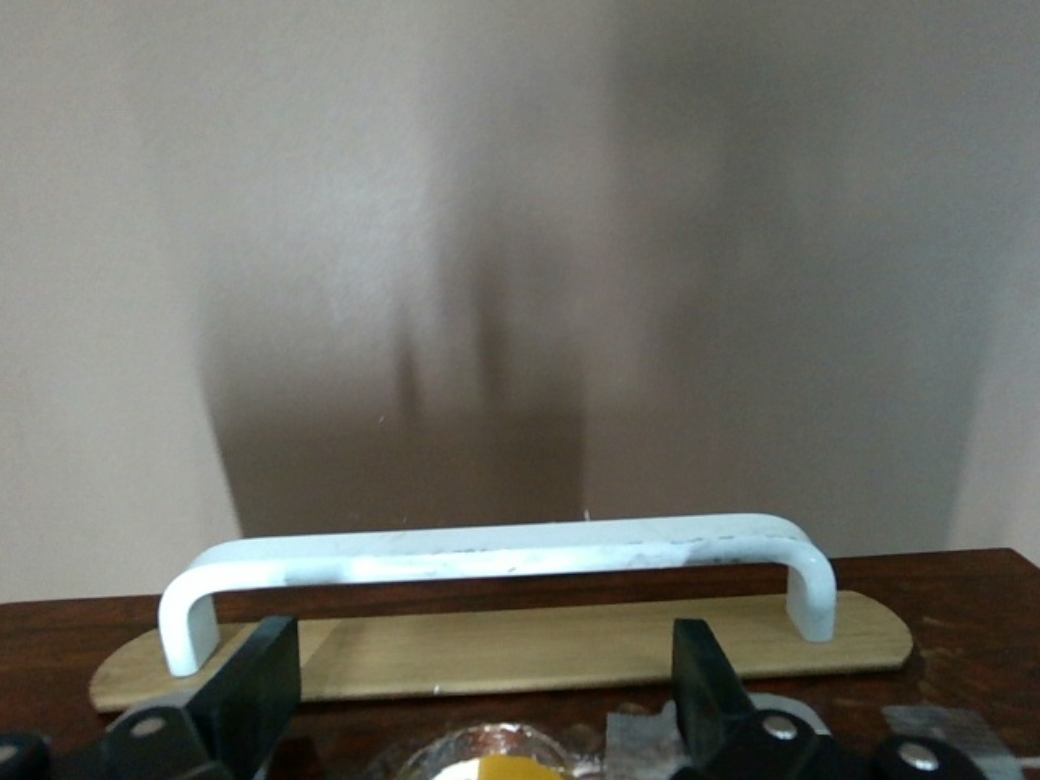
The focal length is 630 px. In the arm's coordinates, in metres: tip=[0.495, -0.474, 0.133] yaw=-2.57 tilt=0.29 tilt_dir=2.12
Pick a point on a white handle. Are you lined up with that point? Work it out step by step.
White handle: pixel (496, 563)
Spot straight below the gripper: (485, 635)
Error right in the image ≈ 0.004 m
Error up in the image ≈ 0.025 m
Image right, in the arm's axes = (cos(yaw), sin(yaw)) = (cos(-2.57), sin(-2.57)) = (-0.841, -0.541)
Image up, in the arm's axes = (-sin(yaw), cos(yaw)) = (0.541, -0.841)
Move = error right × image right + error up × image up = 0.004 × (-0.841, -0.541) + 0.025 × (0.541, -0.841) = (0.010, -0.023) m
Target = tip + move = (0.495, -0.474) + (0.010, -0.023) = (0.505, -0.497) m
Distance to move = √(0.010² + (-0.023)²) = 0.025 m
Lined up (within 0.02 m)? 0.025 ≥ 0.02, so no
